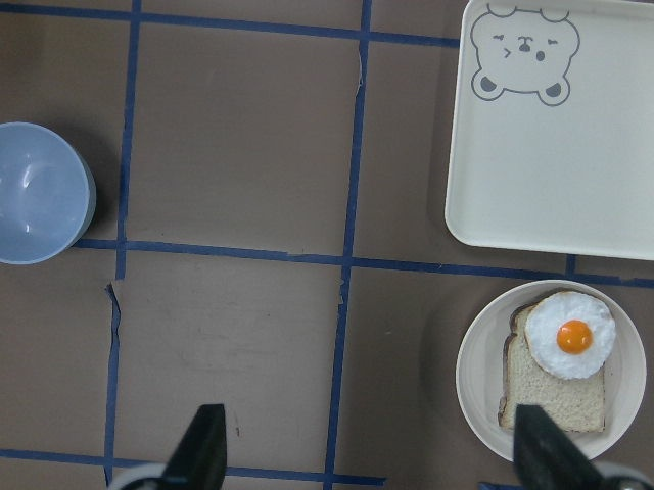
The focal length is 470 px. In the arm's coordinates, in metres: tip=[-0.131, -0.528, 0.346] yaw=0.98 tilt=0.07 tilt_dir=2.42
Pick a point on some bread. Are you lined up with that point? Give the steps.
Bread: pixel (573, 402)
Spot straight below the gripper: (338, 287)
Error right in the picture ≈ 0.243 m
Error up in the picture ≈ -0.120 m
Picture right, in the arm's axes = (cos(yaw), sin(yaw)) = (cos(0.98), sin(0.98)) = (0.557, 0.830)
Picture up, in the arm's axes = (-sin(yaw), cos(yaw)) = (-0.830, 0.557)
Move = error right × picture right + error up × picture up = 0.243 × (0.557, 0.830) + (-0.120) × (-0.830, 0.557) = (0.235, 0.135) m
Target = tip + move = (-0.131, -0.528) + (0.235, 0.135) = (0.104, -0.393) m
Length of the move = √(0.235² + 0.135²) = 0.271 m
Lined up (within 0.02 m)? 0.271 ≥ 0.02, so no
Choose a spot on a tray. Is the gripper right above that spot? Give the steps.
Tray: pixel (553, 152)
Spot straight below the gripper: (338, 287)
Error right in the picture ≈ 0.228 m
Error up in the picture ≈ 0.142 m
Picture right, in the arm's axes = (cos(yaw), sin(yaw)) = (cos(0.98), sin(0.98)) = (0.557, 0.830)
Picture up, in the arm's axes = (-sin(yaw), cos(yaw)) = (-0.830, 0.557)
Move = error right × picture right + error up × picture up = 0.228 × (0.557, 0.830) + 0.142 × (-0.830, 0.557) = (0.009, 0.268) m
Target = tip + move = (-0.131, -0.528) + (0.009, 0.268) = (-0.122, -0.260) m
Length of the move = √(0.009² + 0.268²) = 0.268 m
Lined up (within 0.02 m)? 0.268 ≥ 0.02, so no
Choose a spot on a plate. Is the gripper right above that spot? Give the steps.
Plate: pixel (480, 390)
Spot straight below the gripper: (338, 287)
Error right in the picture ≈ 0.150 m
Error up in the picture ≈ -0.110 m
Picture right, in the arm's axes = (cos(yaw), sin(yaw)) = (cos(0.98), sin(0.98)) = (0.557, 0.830)
Picture up, in the arm's axes = (-sin(yaw), cos(yaw)) = (-0.830, 0.557)
Move = error right × picture right + error up × picture up = 0.150 × (0.557, 0.830) + (-0.110) × (-0.830, 0.557) = (0.175, 0.063) m
Target = tip + move = (-0.131, -0.528) + (0.175, 0.063) = (0.044, -0.465) m
Length of the move = √(0.175² + 0.063²) = 0.186 m
Lined up (within 0.02 m)? 0.186 ≥ 0.02, so no
